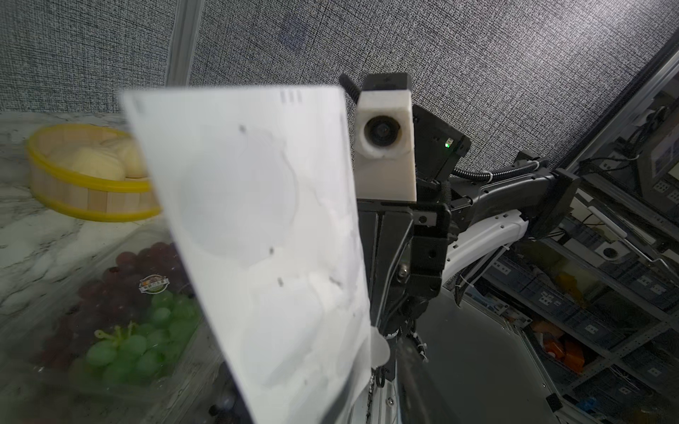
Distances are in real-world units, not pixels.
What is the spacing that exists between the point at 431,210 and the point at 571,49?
633 mm

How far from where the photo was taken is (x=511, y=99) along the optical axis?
558 mm

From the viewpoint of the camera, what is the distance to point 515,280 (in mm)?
1775

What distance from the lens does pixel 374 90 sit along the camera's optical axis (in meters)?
0.132

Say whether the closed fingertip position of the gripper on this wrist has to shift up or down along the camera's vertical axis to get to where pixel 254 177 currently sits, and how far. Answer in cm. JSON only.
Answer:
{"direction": "up", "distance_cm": 5.7}

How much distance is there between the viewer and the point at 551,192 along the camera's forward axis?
36.9 cm

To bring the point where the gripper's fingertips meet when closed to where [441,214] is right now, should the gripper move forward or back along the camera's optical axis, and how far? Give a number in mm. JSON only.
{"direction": "forward", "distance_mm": 78}

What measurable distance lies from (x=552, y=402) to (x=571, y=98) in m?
0.659

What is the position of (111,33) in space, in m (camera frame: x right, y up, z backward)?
(-0.496, 0.360, -0.499)

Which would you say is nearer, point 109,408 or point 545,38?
point 109,408

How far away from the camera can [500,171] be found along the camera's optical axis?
34.6 cm

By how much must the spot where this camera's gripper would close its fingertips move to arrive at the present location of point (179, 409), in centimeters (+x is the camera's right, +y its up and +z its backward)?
(-13.8, -9.7, -9.7)

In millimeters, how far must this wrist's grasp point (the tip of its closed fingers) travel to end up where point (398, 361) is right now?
389

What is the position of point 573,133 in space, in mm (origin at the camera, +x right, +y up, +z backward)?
(535, 185, -560)

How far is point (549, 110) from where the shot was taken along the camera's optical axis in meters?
0.553

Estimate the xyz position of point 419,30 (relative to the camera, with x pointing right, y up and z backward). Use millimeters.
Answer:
(166, 400, -545)

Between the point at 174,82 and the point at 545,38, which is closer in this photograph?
the point at 545,38

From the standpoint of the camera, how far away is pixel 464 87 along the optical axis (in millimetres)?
566

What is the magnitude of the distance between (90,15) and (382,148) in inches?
27.12

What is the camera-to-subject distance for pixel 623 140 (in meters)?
0.525

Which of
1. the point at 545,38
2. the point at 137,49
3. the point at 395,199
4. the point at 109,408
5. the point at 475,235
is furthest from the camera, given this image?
the point at 137,49

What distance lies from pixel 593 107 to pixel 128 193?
0.918 metres

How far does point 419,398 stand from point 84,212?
561 mm

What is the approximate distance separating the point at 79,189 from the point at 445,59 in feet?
2.305

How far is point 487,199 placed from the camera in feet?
1.091

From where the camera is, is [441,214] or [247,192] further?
[441,214]

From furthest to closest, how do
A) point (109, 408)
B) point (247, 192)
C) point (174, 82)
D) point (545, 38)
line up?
1. point (174, 82)
2. point (545, 38)
3. point (109, 408)
4. point (247, 192)
